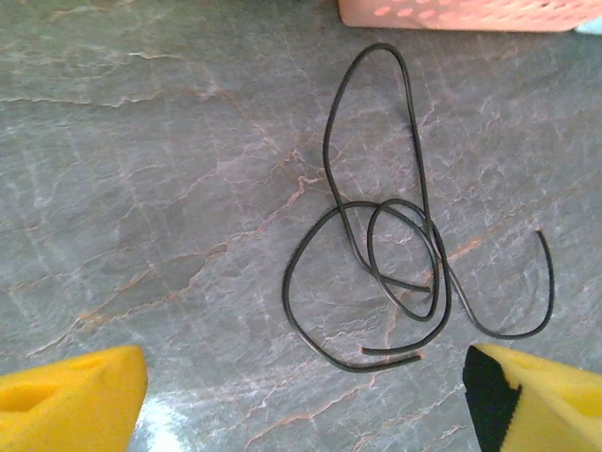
1. Report the distance the pink basket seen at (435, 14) lies ahead of the fingertips along the gripper's heading.
a. 17 centimetres b. 29 centimetres
a
2. Left or right: where is the pink basket relative to the jaws?
a. right b. left
a
